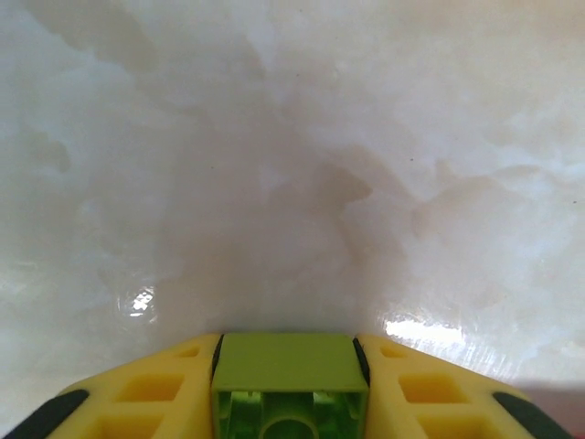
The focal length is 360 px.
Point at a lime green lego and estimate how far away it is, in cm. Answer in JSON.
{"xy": [283, 386], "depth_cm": 7.1}
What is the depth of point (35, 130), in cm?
7.7
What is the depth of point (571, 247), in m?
0.10
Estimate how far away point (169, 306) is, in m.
0.09
